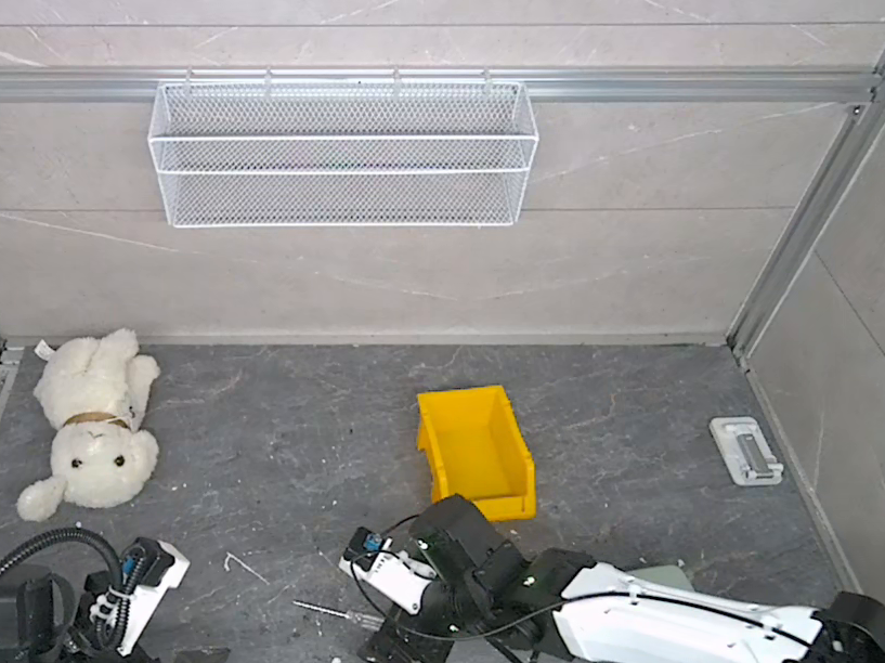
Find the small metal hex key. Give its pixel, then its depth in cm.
(247, 567), 98.8 cm
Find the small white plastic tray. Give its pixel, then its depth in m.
(740, 441), 1.099 m
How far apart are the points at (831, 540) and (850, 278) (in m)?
0.352
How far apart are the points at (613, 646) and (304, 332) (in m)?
0.790
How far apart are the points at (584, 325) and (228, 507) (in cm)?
64.2
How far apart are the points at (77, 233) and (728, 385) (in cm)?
98.5
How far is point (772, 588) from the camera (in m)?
0.970
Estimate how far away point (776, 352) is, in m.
1.217
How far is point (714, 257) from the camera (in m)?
1.156
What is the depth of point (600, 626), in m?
0.587
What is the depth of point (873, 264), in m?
0.996
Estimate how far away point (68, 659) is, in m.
0.627
